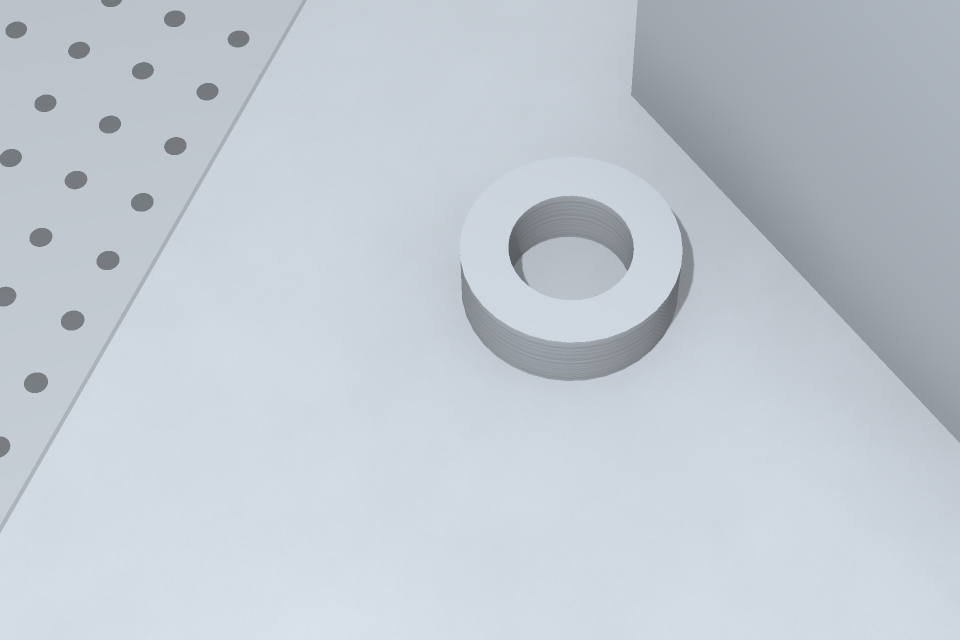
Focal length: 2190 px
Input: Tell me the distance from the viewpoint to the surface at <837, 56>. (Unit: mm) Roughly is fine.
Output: 499
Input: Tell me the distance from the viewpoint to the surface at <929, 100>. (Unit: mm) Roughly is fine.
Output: 476
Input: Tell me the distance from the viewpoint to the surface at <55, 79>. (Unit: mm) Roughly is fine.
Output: 1588
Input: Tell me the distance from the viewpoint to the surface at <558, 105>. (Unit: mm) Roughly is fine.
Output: 605
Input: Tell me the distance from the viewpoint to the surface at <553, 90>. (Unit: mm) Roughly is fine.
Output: 608
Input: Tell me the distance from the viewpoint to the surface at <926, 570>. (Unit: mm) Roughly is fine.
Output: 529
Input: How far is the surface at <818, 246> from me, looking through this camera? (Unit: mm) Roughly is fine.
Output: 557
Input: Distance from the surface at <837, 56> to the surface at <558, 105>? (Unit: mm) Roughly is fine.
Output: 121
